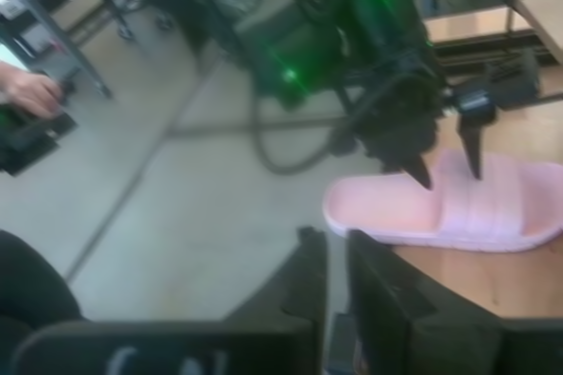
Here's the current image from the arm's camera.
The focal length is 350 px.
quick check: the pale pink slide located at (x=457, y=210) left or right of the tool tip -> Right
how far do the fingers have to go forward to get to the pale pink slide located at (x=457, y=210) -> About 8 inches
